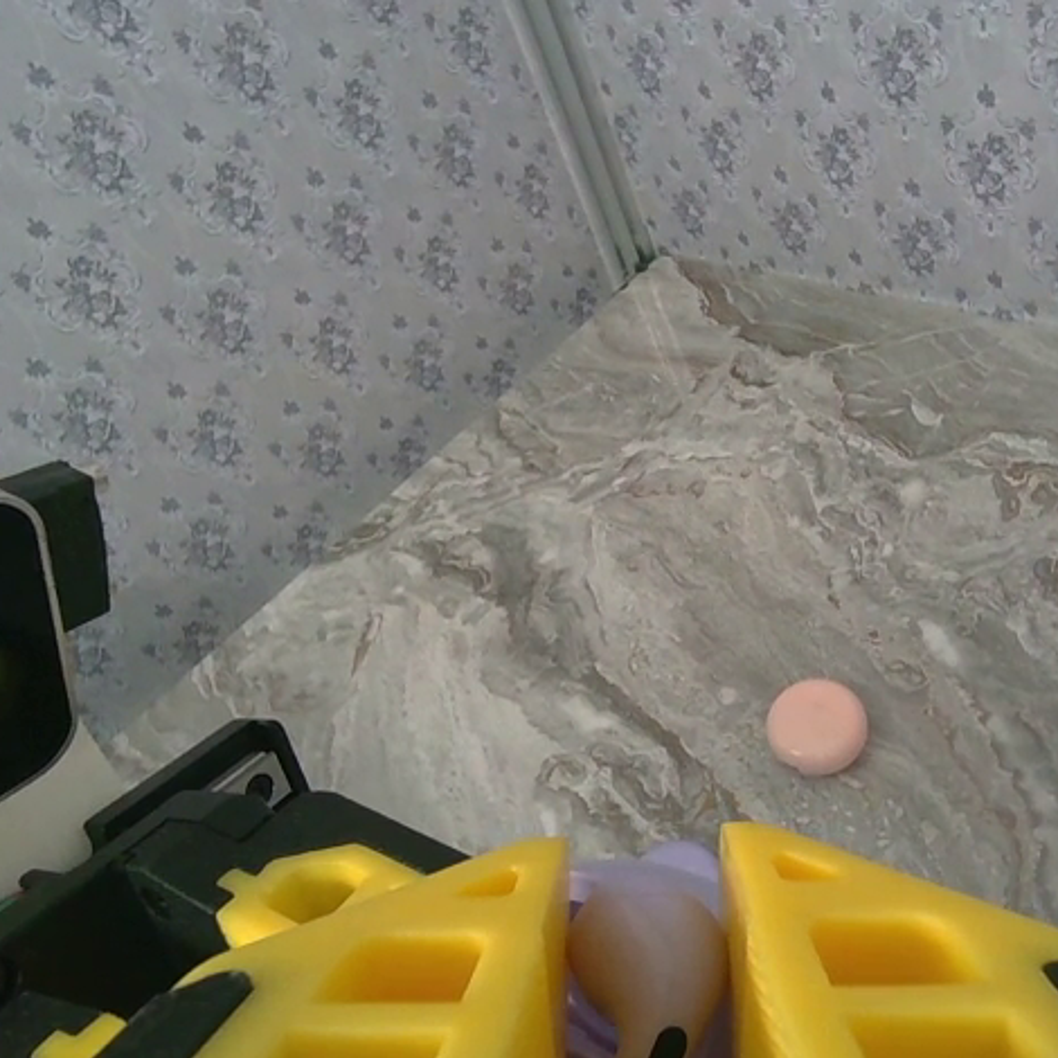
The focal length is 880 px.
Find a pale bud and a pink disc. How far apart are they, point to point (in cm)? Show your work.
Pale bud: at (644, 957), depth ≈ 8.5 cm
Pink disc: at (818, 725), depth ≈ 42.7 cm
Difference across the image ≈ 10.1 cm
Depth difference = 42.7 - 8.5 = 34.2 cm
Distance = √(difference across the image² + depth difference²) = √(10.1² + 34.2²) = 35.7 cm
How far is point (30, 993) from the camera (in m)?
0.108
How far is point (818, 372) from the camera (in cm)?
63.8
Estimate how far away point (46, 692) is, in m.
0.111
